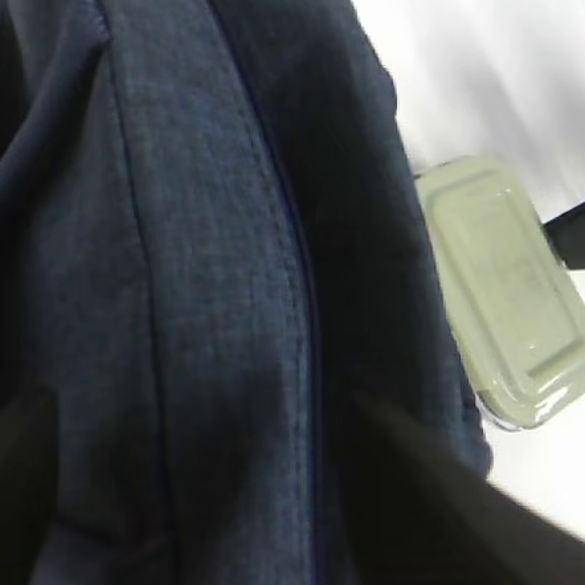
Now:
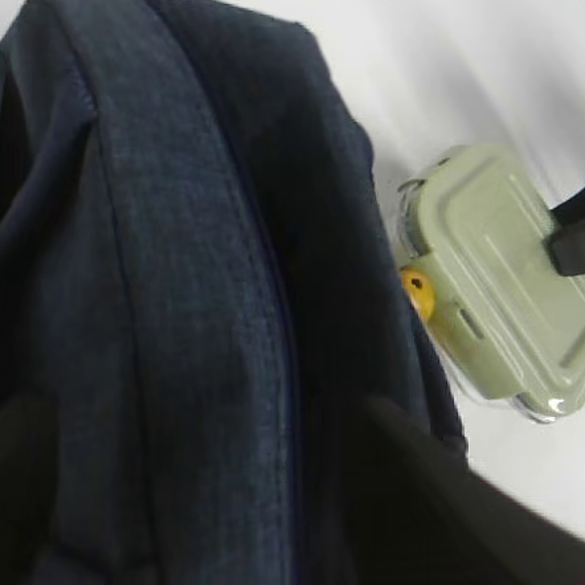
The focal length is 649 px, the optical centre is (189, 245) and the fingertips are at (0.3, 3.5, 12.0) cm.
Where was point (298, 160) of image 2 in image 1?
[322, 106]
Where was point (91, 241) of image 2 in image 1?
[101, 179]
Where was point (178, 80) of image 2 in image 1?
[192, 13]
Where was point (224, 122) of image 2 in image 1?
[241, 62]
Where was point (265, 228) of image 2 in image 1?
[286, 176]
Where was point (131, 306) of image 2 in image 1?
[146, 248]
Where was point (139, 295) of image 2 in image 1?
[154, 236]
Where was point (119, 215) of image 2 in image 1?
[133, 147]
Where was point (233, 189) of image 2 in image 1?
[253, 133]
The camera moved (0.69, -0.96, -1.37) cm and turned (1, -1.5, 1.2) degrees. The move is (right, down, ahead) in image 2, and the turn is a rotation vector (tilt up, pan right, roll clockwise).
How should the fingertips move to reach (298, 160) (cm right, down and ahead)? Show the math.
Same point in image 1: (322, 106)
Lens distortion: small
Corrected for the turn = (322, 106) rotated by (-1, 1.5, -1.2) degrees = (336, 114)
Disparity in y = 114 - 160 = -46 px
Pixels from centre = 114 - 245 = -131 px
Depth = (focal length * move down - pixels from centre * move ahead) / disparity = (649 * (-0.96) - (-131) * (-1.37)) / (-46) = (-623.04 - 179.47) / (-46) = -802.51 / (-46) = 17.4 cm
Right of the camera = (x - centre x) * depth / focal length = (298 - 189) * 17.4 / 649 = 2.9 cm
Down from the camera = (y - centre y) * depth / focal length = (160 - 245) * 17.4 / 649 = -2.3 cm
From the fingertips = (right, down, depth) - fingertips = (2.9, -2.3, 17.4) - (0.3, 3.5, 12.0) = (2.6, -5.8, 5.4) cm
Between the fingers? no
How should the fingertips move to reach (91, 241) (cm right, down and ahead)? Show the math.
Same point in image 1: (101, 179)
Lens distortion: small
Corrected for the turn = (101, 179) rotated by (-1, 1.5, -1.2) degrees = (117, 192)
Disparity in y = 192 - 241 = -49 px
Pixels from centre = 192 - 245 = -53 px
Depth = (focal length * move down - pixels from centre * move ahead) / disparity = (649 * (-0.96) - (-53) * (-1.37)) / (-49) = (-623.04 - 72.61) / (-49) = -695.65 / (-49) = 14.2 cm
Right of the camera = (x - centre x) * depth / focal length = (91 - 189) * 14.2 / 649 = -2.1 cm
Down from the camera = (y - centre y) * depth / focal length = (241 - 245) * 14.2 / 649 = -0.1 cm
From the fingertips = (right, down, depth) - fingertips = (-2.1, -0.1, 14.2) - (0.3, 3.5, 12.0) = (-2.4, -3.6, 2.2) cm
Between the fingers? no
